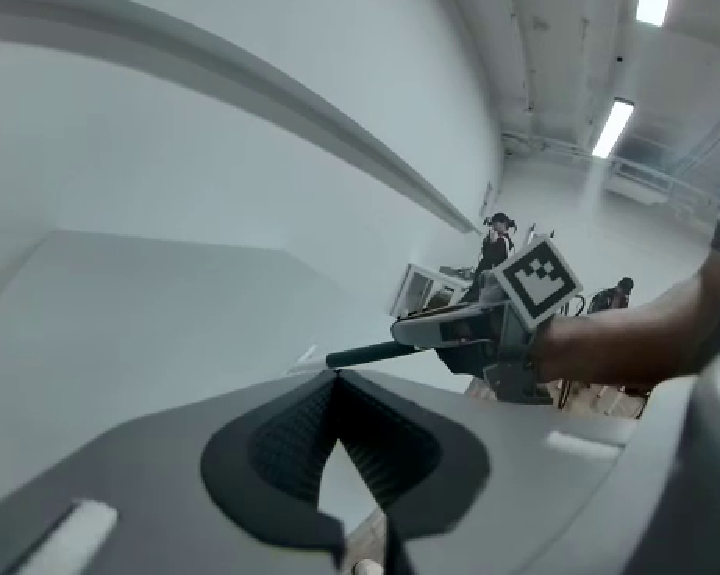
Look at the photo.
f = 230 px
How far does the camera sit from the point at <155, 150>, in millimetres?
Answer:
That's 546 millimetres.
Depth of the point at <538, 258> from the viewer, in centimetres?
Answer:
Roughly 18.4 centimetres.
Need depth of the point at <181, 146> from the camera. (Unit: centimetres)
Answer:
Its depth is about 60.5 centimetres.
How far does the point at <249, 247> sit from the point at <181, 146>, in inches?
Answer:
Looks like 20.2 inches.
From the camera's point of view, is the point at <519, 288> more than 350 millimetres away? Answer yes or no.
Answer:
No.
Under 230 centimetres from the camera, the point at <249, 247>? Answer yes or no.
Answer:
Yes.
